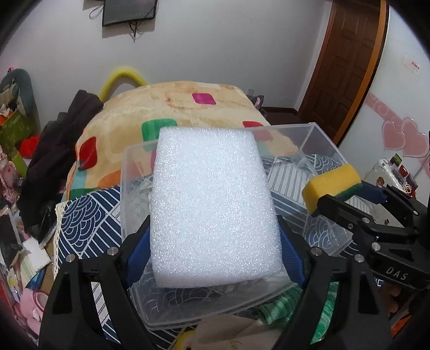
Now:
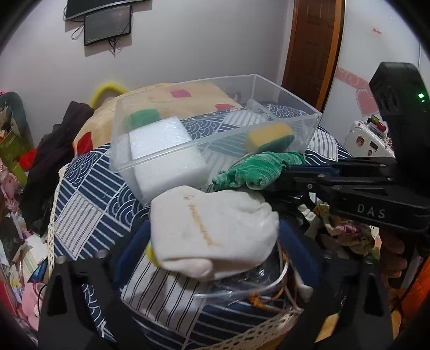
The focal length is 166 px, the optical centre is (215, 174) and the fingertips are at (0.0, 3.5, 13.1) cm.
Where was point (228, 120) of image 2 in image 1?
[272, 182]
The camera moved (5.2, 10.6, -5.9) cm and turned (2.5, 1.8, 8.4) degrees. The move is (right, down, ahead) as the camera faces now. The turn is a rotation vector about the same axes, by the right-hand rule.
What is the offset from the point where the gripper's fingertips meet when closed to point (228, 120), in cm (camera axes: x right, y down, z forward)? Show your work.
In image 1: (272, 182)
Lens distortion: small
Without the rotation = (272, 182) rotated by (-2.5, -1.8, -8.4) degrees = (267, 181)
Shift in y = 181 - 120 = 61 px
Pixels from centre = 181 - 174 = 7 px
Depth = (focal length * move down - pixels from centre * move ahead) / shift = (166 * 10.6 - 7 * (-5.9)) / 61 = (1759.6 - (-41.3)) / 61 = 1800.9 / 61 = 29.5 cm
Right of the camera ~ 2.3 cm
Down from the camera ~ -9.8 cm
From the fingertips = (right, down, depth) - fingertips = (2.3, -9.8, 29.5) - (0.0, 3.5, 13.1) = (2.3, -13.3, 16.4) cm
Would closing now pinch that exact spot? no
